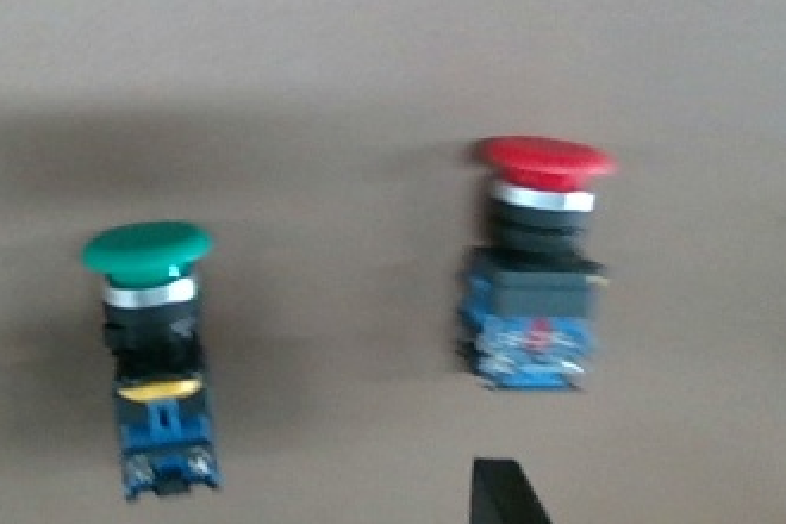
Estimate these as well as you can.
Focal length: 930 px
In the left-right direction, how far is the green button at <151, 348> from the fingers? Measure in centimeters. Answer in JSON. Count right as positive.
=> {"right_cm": -2.4}
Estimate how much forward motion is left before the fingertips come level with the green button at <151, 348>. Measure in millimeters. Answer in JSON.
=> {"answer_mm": 113}
